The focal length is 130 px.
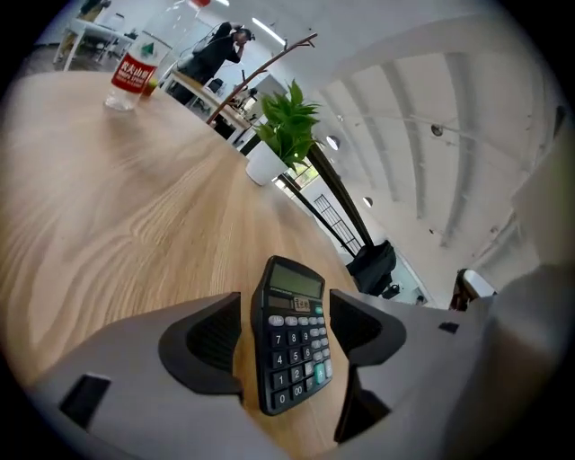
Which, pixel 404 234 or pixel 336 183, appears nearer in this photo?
pixel 336 183

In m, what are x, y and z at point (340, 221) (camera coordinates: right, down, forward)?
(2.993, -0.349, 7.141)

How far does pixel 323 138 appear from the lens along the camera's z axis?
6490mm

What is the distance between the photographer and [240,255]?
0.16 m

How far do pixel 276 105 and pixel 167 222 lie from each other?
340mm

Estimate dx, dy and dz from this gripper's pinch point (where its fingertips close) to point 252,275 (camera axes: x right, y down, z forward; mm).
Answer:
(-48, 3, 43)

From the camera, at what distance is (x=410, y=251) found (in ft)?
14.59

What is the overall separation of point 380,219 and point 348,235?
5.977 feet

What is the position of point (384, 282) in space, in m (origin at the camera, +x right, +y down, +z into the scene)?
(1.010, 0.567, 1.175)

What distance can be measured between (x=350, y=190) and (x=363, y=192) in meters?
0.78

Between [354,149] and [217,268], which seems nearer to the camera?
[217,268]

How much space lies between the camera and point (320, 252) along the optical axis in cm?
47.6

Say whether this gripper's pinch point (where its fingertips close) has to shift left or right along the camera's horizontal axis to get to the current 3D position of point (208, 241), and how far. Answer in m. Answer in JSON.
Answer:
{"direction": "left", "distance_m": 0.089}

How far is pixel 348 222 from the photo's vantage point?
22.476ft

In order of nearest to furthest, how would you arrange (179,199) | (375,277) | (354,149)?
(179,199)
(375,277)
(354,149)

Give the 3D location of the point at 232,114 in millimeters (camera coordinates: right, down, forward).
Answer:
(-509, -1071, 1016)

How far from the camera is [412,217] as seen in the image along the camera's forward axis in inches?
181.13

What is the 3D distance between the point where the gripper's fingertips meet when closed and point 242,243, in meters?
0.10

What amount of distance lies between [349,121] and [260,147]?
5675 millimetres

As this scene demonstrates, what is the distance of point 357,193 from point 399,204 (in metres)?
2.29

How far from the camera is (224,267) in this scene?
128 mm

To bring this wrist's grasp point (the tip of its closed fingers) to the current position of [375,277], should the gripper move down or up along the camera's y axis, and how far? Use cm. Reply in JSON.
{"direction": "down", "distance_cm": 42.7}

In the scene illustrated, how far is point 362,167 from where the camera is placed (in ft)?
19.05

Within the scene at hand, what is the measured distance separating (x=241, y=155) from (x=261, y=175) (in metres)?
0.17

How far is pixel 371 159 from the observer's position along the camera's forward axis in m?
4.74

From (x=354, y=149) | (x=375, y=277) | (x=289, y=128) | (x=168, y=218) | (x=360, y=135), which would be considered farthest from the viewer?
(x=354, y=149)

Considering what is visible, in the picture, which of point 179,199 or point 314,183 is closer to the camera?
point 179,199
